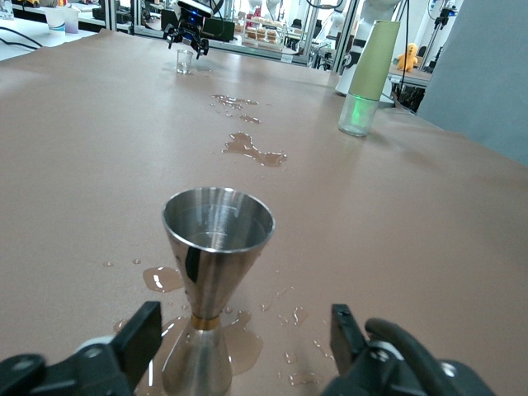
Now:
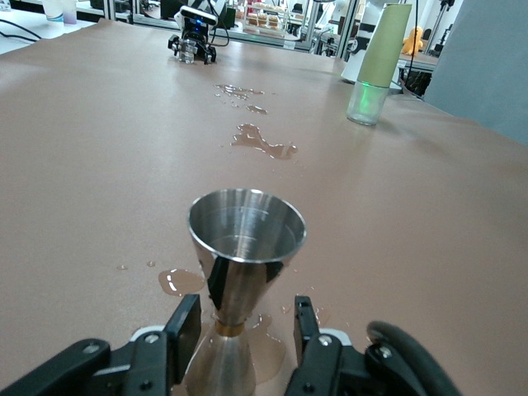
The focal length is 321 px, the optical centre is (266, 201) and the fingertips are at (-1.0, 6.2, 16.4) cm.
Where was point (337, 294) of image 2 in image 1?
[317, 295]
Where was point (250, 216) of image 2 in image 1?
[223, 213]
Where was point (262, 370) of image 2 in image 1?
[238, 362]
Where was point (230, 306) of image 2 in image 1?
[204, 298]
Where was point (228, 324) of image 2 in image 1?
[203, 317]
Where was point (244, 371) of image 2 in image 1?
[220, 364]
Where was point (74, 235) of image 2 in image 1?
[63, 233]
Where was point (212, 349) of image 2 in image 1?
[188, 344]
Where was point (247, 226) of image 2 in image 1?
[221, 223]
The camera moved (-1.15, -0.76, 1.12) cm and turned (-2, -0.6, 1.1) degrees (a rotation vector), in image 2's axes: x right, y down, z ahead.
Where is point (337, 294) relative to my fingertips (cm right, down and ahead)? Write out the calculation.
In image 1: (317, 295)
Lens distortion: small, but the parallax is too slight for a reliable depth
Estimated depth ≈ 26.5 cm
Right of the camera = (x - centre x) * depth / focal length = (337 - 266) * 26.5 / 321 = 5.9 cm
Down from the camera = (y - centre y) * depth / focal length = (294 - 201) * 26.5 / 321 = 7.7 cm
Offset = (right, down, depth) - fingertips = (5.9, 7.7, 26.5) - (-1.0, 6.2, 16.4) = (6.9, 1.5, 10.1) cm
Would the fingertips close on that exact spot? no
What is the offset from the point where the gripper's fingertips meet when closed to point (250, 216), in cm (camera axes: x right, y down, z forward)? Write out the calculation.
In image 1: (223, 213)
Lens distortion: small
With the camera's turn undone = (223, 213) rotated by (2, 0.6, -1.1) degrees = (227, 203)
Disparity in x = 227 - 250 = -23 px
Pixels from centre = 227 - 266 = -39 px
Depth = (focal length * move right - pixels from centre * move ahead) / disparity = (321 * (-1.15) - (-39) * 1.12) / (-23) = (-369.15 - (-43.68)) / (-23) = -325.47 / (-23) = 14.2 cm
Right of the camera = (x - centre x) * depth / focal length = (250 - 266) * 14.2 / 321 = -0.7 cm
Down from the camera = (y - centre y) * depth / focal length = (216 - 201) * 14.2 / 321 = 0.7 cm
Offset = (right, down, depth) - fingertips = (-0.7, 0.7, 14.2) - (-1.0, 6.2, 16.4) = (0.3, -5.5, -2.2) cm
Would the fingertips close on that exact spot? no
